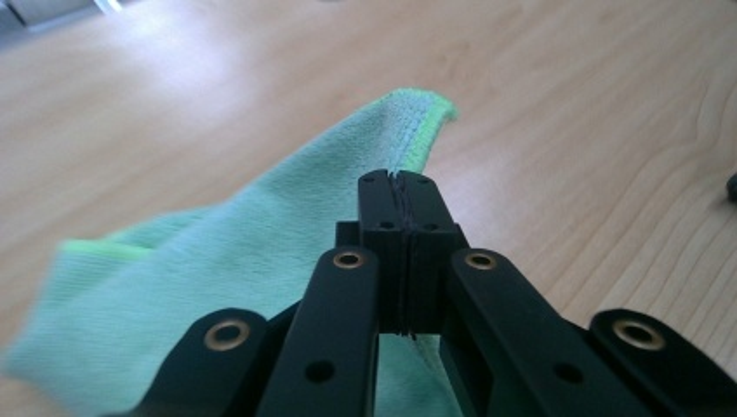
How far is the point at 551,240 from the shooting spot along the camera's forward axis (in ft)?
0.662

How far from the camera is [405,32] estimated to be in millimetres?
290

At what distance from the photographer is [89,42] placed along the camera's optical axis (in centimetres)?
27.8

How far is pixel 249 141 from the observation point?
0.232m

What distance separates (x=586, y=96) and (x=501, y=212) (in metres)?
0.121

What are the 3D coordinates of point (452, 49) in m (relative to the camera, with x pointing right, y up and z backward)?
(0.063, 0.119, -0.281)

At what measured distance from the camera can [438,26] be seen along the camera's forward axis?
0.295 meters

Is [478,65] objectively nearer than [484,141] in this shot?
No

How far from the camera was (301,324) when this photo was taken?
2.37 inches

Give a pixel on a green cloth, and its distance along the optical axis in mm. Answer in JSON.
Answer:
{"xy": [244, 252], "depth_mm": 192}

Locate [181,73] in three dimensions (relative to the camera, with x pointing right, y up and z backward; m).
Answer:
(-0.131, 0.094, -0.262)

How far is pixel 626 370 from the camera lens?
5.4 centimetres

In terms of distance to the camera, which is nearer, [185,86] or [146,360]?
[146,360]

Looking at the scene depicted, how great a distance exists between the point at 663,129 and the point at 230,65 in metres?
0.296

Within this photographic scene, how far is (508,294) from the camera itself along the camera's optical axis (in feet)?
0.221

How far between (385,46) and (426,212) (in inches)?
8.84

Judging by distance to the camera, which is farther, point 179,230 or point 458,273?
point 179,230

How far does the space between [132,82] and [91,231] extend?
116 mm
